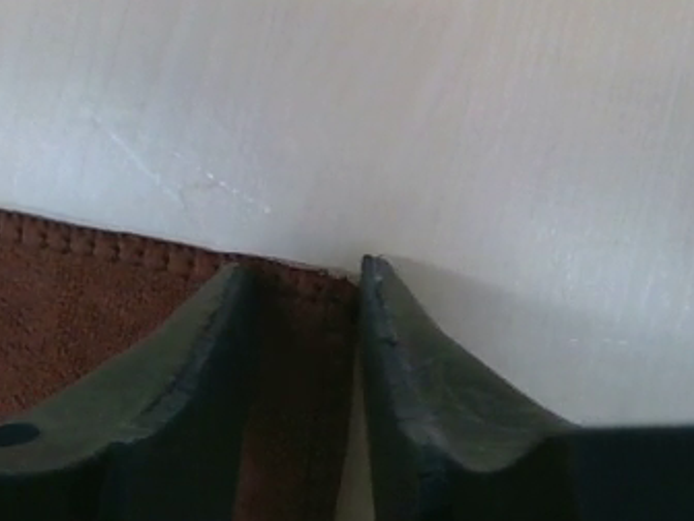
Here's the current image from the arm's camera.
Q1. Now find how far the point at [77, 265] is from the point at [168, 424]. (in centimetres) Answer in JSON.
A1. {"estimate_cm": 8.5}

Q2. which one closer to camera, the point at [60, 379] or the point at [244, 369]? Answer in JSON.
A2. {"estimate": "point at [244, 369]"}

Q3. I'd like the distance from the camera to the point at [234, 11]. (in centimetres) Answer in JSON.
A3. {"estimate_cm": 15.5}

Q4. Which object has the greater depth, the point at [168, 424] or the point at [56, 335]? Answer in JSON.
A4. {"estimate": "point at [56, 335]"}

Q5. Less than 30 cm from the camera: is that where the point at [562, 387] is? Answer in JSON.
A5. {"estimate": true}

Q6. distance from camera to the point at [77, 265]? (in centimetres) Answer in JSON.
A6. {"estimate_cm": 15.6}

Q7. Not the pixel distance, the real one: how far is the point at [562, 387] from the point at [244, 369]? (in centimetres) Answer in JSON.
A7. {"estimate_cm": 6.0}

